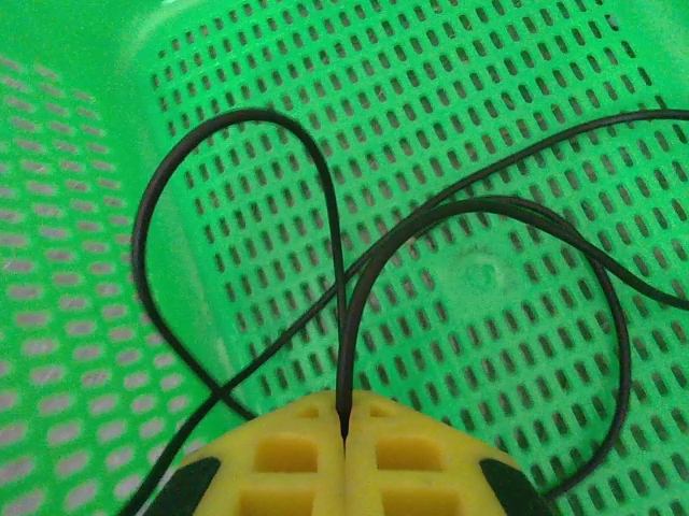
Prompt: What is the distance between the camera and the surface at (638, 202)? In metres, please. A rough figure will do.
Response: 0.14m.

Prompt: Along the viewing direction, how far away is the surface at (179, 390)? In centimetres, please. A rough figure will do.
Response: 13cm.

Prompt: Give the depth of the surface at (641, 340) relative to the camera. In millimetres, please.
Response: 133mm.

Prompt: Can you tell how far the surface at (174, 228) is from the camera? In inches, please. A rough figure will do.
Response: 6in.

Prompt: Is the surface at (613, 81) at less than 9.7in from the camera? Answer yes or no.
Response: Yes.

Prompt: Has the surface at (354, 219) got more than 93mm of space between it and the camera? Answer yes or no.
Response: Yes.

